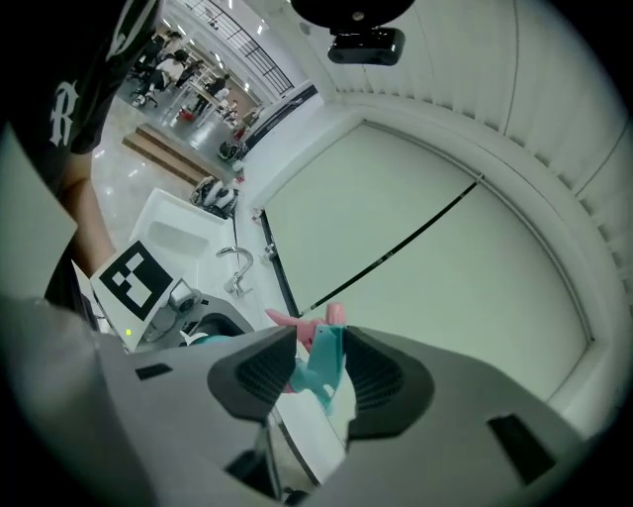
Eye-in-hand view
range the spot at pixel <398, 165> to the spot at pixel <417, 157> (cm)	24.0
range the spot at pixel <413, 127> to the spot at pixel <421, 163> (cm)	49.5
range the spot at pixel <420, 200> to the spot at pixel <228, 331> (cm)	149.2
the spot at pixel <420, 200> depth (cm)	111.3
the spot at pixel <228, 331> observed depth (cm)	16.6
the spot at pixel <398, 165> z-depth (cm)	132.6
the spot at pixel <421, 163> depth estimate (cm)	119.8
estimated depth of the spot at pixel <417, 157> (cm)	123.6
